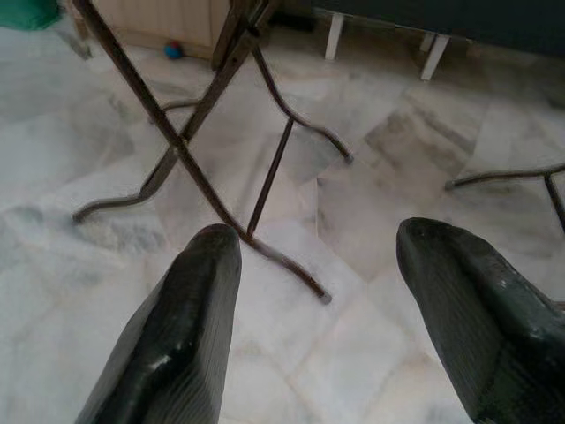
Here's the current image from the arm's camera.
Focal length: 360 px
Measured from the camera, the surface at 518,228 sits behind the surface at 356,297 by 16.2 centimetres.
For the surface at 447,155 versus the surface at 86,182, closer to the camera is the surface at 86,182.
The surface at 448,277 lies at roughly 7.4 centimetres from the camera.
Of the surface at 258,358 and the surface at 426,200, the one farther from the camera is the surface at 426,200.
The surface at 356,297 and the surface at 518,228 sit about 53.1 centimetres from each other.
